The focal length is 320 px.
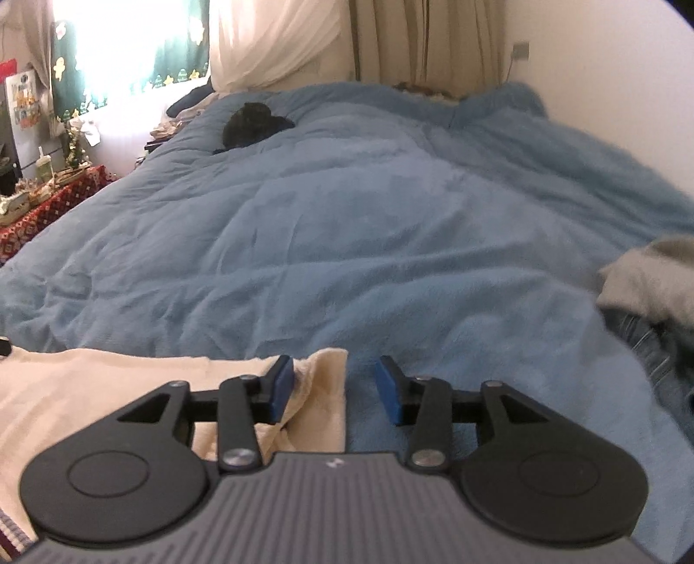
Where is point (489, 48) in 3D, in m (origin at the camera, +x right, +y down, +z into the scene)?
(0.806, -1.246, 1.184)

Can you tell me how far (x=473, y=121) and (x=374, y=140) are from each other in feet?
2.471

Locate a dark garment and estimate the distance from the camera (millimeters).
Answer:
(255, 124), 972 millimeters

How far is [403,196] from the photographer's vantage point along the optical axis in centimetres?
32.1

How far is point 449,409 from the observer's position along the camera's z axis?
0.075 metres

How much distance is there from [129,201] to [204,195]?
0.717 ft

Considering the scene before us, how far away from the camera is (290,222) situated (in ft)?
1.059

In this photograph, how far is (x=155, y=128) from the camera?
1.585m

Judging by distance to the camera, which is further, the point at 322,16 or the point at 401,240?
the point at 322,16

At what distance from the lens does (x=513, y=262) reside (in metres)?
0.231

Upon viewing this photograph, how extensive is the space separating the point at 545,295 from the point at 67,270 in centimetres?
58.2

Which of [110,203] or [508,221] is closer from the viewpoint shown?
[508,221]

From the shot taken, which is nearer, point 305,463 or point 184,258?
point 305,463

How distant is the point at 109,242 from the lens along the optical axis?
1.361 ft

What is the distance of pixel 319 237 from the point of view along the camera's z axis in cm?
28.8

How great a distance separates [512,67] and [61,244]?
185.4 cm

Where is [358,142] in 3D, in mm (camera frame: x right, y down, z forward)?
(50, -302, 618)

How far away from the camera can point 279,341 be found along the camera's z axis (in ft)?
0.623
